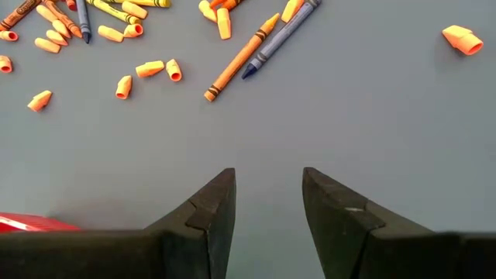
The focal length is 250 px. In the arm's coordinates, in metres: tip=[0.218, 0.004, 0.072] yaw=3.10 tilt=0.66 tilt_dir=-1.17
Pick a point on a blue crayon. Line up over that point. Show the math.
Blue crayon: pixel (256, 64)
Going straight down, the gripper lands at: (296, 187)
Gap right in the image ~ -0.027 m
Gap up in the image ~ 0.098 m
Image right, in the arm's axes = (cos(yaw), sin(yaw)) = (cos(3.10), sin(3.10)) = (-0.999, 0.042)
Image up, in the arm's axes = (-sin(yaw), cos(yaw)) = (-0.042, -0.999)
Move = gap right * image right + gap up * image up = -0.027 * (-0.999, 0.042) + 0.098 * (-0.042, -0.999) = (0.023, -0.099) m
Target = tip + move = (0.218, 0.004) + (0.023, -0.099) = (0.241, -0.095) m
Length of the move = sqrt(0.023**2 + (-0.099)**2) = 0.102 m
Lined up to begin with (within 0.02 m)? 0.102 >= 0.02, so no
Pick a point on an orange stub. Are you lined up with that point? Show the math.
Orange stub: pixel (463, 41)
Going straight down, the gripper lands at: (296, 187)
Gap right in the image ~ 0.114 m
Gap up in the image ~ 0.093 m
Image right, in the arm's axes = (cos(yaw), sin(yaw)) = (cos(3.10), sin(3.10)) = (-0.999, 0.042)
Image up, in the arm's axes = (-sin(yaw), cos(yaw)) = (-0.042, -0.999)
Move = gap right * image right + gap up * image up = 0.114 * (-0.999, 0.042) + 0.093 * (-0.042, -0.999) = (-0.118, -0.088) m
Target = tip + move = (0.218, 0.004) + (-0.118, -0.088) = (0.100, -0.084) m
Length of the move = sqrt((-0.118)**2 + (-0.088)**2) = 0.147 m
Lined up (within 0.02 m)? 0.147 >= 0.02, so no
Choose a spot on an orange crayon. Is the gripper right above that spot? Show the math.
Orange crayon: pixel (266, 29)
Going straight down, the gripper lands at: (296, 187)
Gap right in the image ~ -0.018 m
Gap up in the image ~ 0.128 m
Image right, in the arm's axes = (cos(yaw), sin(yaw)) = (cos(3.10), sin(3.10)) = (-0.999, 0.042)
Image up, in the arm's axes = (-sin(yaw), cos(yaw)) = (-0.042, -0.999)
Move = gap right * image right + gap up * image up = -0.018 * (-0.999, 0.042) + 0.128 * (-0.042, -0.999) = (0.013, -0.129) m
Target = tip + move = (0.218, 0.004) + (0.013, -0.129) = (0.231, -0.125) m
Length of the move = sqrt(0.013**2 + (-0.129)**2) = 0.130 m
Lined up (within 0.02 m)? 0.130 >= 0.02, so no
